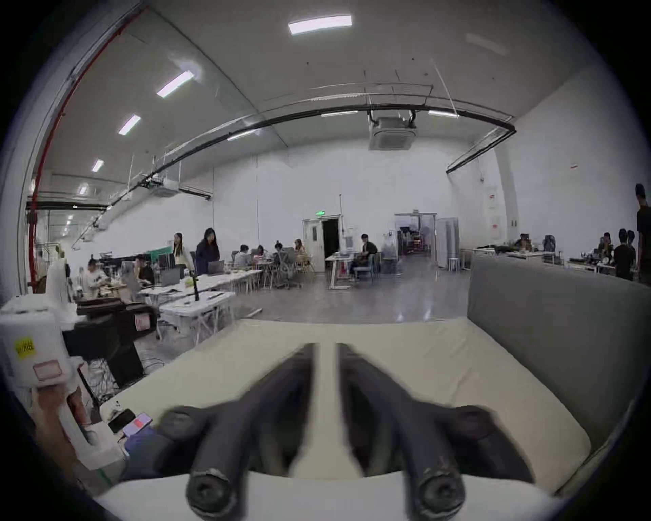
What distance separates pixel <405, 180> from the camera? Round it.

The camera is 21 feet from pixel <405, 180>.

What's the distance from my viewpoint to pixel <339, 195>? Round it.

Approximately 23 feet.

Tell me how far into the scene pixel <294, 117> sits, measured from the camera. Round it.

10 feet from the camera.

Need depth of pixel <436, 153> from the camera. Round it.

It's roughly 20 feet from the lens.

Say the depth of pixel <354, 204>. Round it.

That's 23 feet.

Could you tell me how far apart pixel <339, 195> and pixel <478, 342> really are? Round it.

I'd say 22 feet.

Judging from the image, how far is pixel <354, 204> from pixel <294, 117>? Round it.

About 14 feet, straight-line.

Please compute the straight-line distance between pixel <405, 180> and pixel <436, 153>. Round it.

Roughly 6 feet in a straight line.

